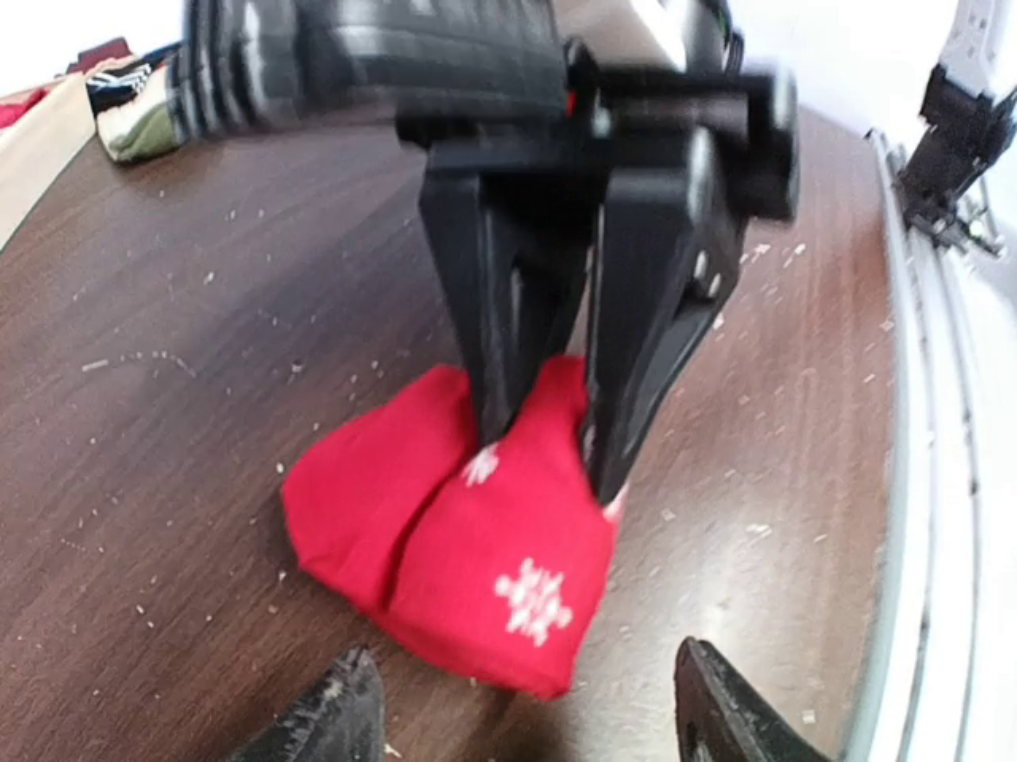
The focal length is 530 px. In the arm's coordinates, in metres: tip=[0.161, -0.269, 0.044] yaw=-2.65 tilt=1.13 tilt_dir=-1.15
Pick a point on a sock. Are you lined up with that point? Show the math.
Sock: pixel (506, 559)
Spot straight below the gripper: (525, 672)
Error right in the picture: about -0.005 m
Error up in the picture: about 0.023 m
Picture right, in the arm's axes = (cos(yaw), sin(yaw)) = (cos(-2.65), sin(-2.65)) = (-0.882, -0.472)
Picture up, in the arm's axes = (-sin(yaw), cos(yaw)) = (0.472, -0.882)
Move = error right * picture right + error up * picture up = -0.005 * (-0.882, -0.472) + 0.023 * (0.472, -0.882) = (0.015, -0.018) m
New position = tip + move = (0.161, -0.269) + (0.015, -0.018) = (0.176, -0.287) m
Distance to move = sqrt(0.015^2 + (-0.018)^2) = 0.023 m
Lined up (within 0.02 m)? 0.023 >= 0.02, so no
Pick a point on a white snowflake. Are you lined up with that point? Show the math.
White snowflake: pixel (537, 607)
Spot straight below the gripper: (525, 672)
Error right in the picture: about 0.002 m
Error up in the picture: about 0.014 m
Picture right, in the arm's axes = (cos(yaw), sin(yaw)) = (cos(-2.65), sin(-2.65)) = (-0.882, -0.472)
Picture up, in the arm's axes = (-sin(yaw), cos(yaw)) = (0.472, -0.882)
Move = error right * picture right + error up * picture up = 0.002 * (-0.882, -0.472) + 0.014 * (0.472, -0.882) = (0.005, -0.013) m
New position = tip + move = (0.161, -0.269) + (0.005, -0.013) = (0.166, -0.282) m
Distance to move = sqrt(0.005^2 + (-0.013)^2) = 0.014 m
Lined up (within 0.02 m)? 0.014 < 0.02, so yes
